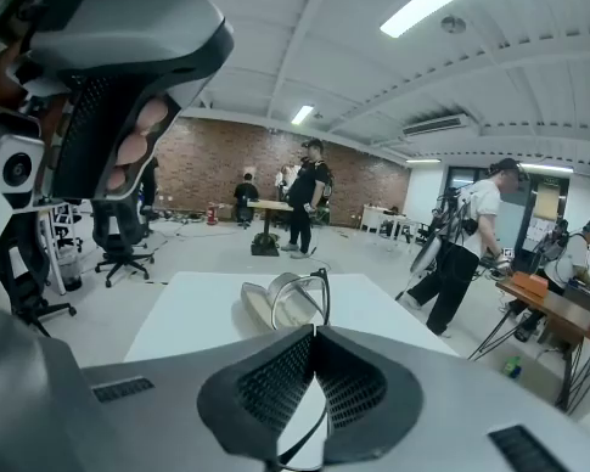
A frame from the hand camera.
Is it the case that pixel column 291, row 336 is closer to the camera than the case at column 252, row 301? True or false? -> True.
